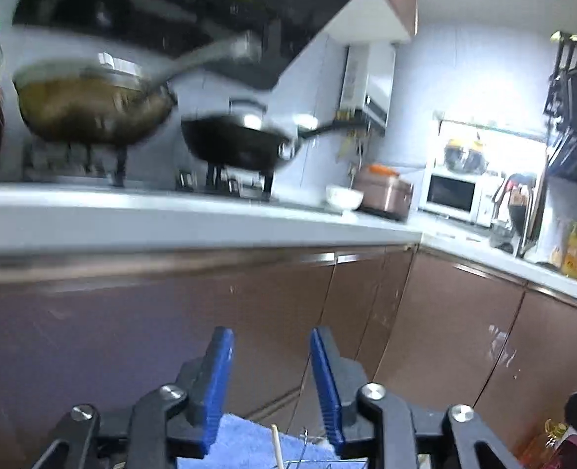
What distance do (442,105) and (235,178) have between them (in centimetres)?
140.8

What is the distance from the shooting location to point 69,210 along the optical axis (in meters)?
0.207

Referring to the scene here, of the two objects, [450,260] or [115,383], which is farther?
[450,260]

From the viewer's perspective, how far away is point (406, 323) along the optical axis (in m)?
1.068

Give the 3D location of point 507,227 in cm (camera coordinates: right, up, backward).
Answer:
(108.3, 5.6, -121.1)

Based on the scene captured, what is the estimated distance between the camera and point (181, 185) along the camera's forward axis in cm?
45.4

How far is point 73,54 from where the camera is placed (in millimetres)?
528

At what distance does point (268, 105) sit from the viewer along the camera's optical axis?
1.103 m

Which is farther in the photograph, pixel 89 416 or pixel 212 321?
pixel 212 321

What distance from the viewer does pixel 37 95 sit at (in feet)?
1.003

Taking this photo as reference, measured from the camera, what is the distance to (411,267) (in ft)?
3.498

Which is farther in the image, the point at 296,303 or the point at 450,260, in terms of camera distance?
the point at 450,260

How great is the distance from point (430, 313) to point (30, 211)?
3.782 feet

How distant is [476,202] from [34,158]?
1693 millimetres

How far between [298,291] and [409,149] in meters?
1.425

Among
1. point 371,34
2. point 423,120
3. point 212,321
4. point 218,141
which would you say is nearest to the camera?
point 212,321

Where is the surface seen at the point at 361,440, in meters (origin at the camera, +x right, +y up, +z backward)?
(0.020, -0.054, -0.065)

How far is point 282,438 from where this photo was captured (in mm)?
407

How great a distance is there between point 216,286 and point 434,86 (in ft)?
5.801

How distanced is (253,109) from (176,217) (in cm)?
57.0

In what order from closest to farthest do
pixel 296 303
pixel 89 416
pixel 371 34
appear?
pixel 89 416
pixel 296 303
pixel 371 34

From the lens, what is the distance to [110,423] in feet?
0.202

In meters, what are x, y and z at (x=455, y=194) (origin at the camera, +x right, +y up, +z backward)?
(0.885, 0.222, -1.418)
